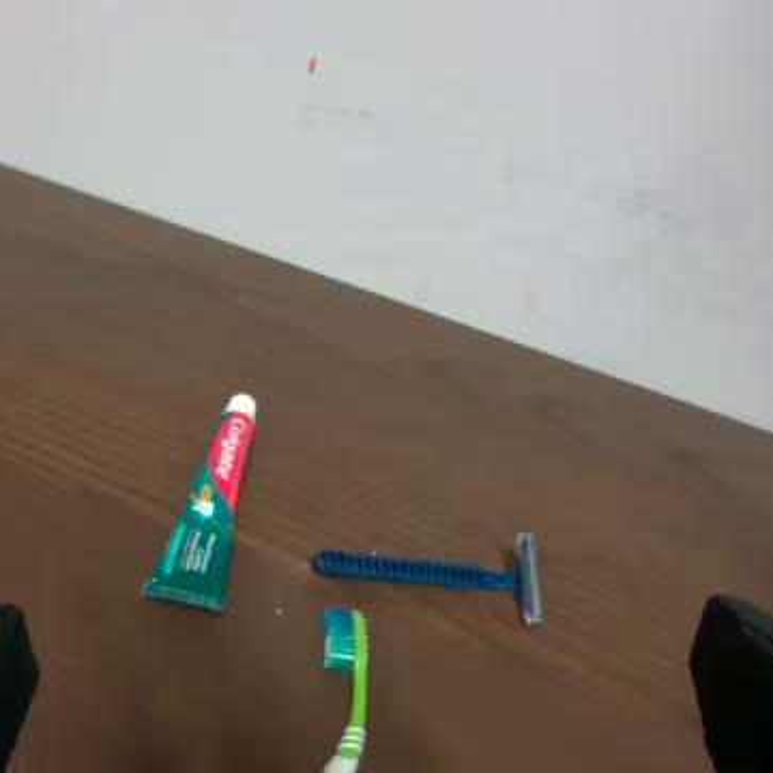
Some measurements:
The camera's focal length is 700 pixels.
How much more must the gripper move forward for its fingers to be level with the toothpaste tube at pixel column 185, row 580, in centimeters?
Approximately 15.9 cm.
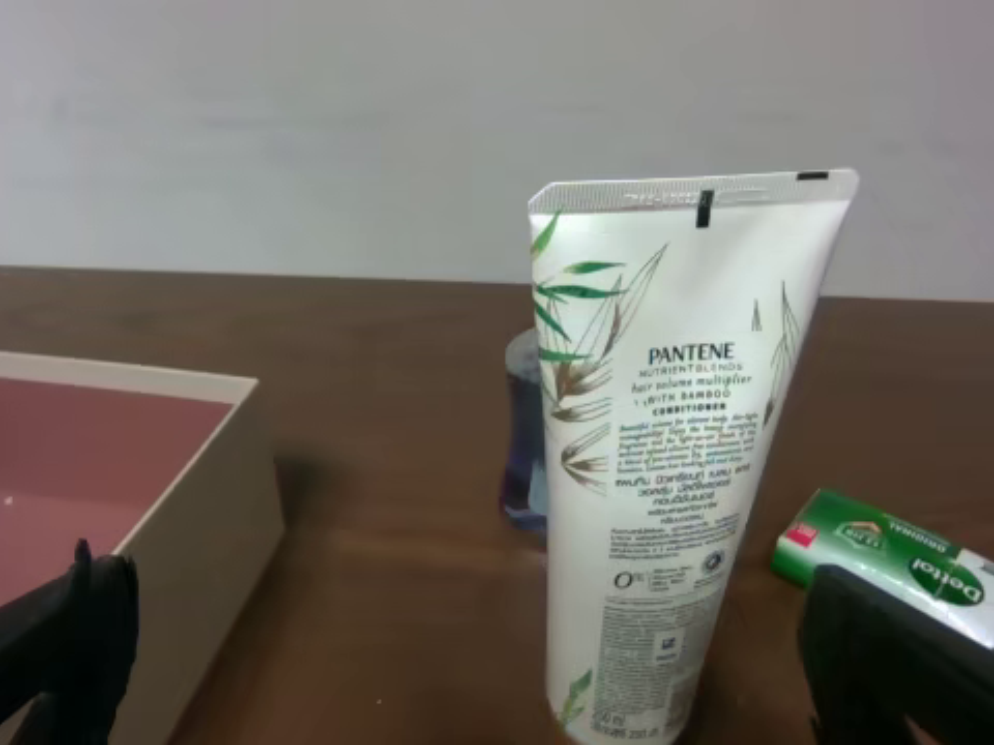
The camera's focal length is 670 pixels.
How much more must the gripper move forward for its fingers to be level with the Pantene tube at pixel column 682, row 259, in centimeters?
Approximately 7.6 cm.
